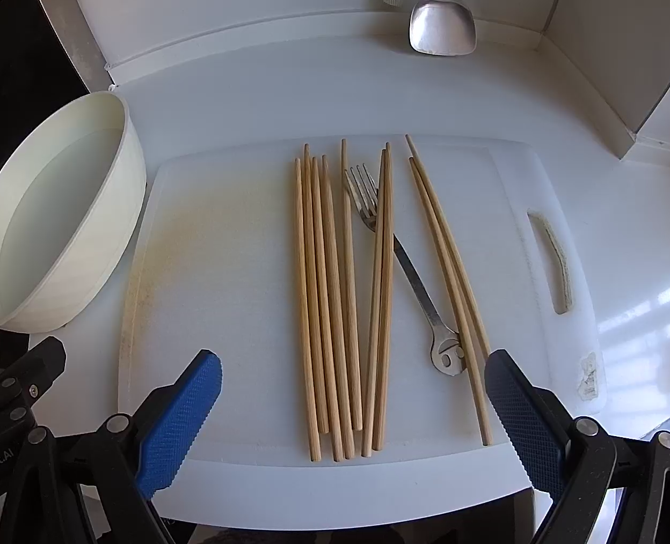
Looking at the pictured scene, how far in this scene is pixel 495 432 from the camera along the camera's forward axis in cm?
18.9

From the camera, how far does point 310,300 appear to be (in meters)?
0.23

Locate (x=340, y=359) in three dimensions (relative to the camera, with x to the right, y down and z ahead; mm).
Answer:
(3, 56, 208)

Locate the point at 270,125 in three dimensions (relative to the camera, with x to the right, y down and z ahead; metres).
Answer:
(-0.070, -0.154, 0.319)

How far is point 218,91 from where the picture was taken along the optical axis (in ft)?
1.17

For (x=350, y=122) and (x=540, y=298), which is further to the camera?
(x=350, y=122)

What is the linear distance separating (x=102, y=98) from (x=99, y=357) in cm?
28.2

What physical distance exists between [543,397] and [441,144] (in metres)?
0.27

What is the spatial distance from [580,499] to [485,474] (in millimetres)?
177

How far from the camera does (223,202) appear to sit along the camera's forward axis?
0.890ft

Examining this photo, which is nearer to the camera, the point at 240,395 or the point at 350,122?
the point at 240,395

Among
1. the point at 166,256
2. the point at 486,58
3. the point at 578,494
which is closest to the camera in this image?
the point at 578,494

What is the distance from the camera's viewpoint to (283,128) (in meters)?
0.32

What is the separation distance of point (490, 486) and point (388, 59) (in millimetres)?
474

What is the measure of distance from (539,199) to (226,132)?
12.76 inches

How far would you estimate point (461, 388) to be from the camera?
20.2 cm

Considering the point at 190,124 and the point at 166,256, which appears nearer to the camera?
the point at 166,256

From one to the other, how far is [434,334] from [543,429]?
0.501 feet

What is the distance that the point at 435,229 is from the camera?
0.799 ft

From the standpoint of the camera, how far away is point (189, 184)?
28.4 cm

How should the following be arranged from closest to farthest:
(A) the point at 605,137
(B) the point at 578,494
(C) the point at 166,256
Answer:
(B) the point at 578,494 → (C) the point at 166,256 → (A) the point at 605,137

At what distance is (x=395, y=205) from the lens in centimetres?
25.9

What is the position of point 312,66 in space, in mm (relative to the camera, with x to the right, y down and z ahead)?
(-33, -263, 365)
